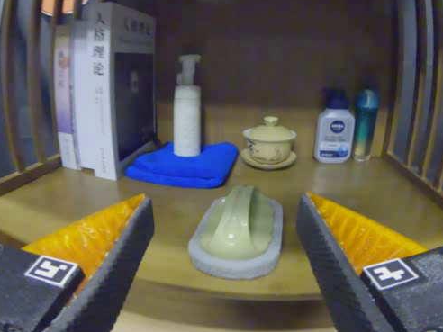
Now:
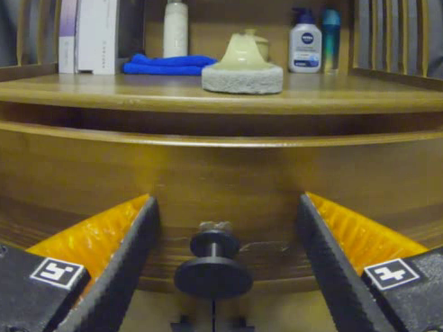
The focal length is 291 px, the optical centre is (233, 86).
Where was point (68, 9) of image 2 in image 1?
[63, 103]
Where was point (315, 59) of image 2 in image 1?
[344, 149]
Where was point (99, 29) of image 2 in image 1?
[95, 134]
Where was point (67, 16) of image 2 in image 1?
[62, 111]
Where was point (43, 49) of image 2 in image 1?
[41, 138]
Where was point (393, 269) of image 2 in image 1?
on the gripper
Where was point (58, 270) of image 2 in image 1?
on the gripper
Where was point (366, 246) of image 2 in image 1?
on the gripper
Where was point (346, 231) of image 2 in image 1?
on the gripper
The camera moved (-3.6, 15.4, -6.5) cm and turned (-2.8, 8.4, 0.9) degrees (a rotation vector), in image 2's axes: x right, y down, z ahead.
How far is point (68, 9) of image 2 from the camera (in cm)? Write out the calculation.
Match in image 1: (63, 103)
Lens distortion: too large to triangulate
Depth: about 38.9 cm
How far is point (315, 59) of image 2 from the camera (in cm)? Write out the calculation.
Match in image 1: (344, 149)
Lens distortion: too large to triangulate
Depth: about 53.3 cm
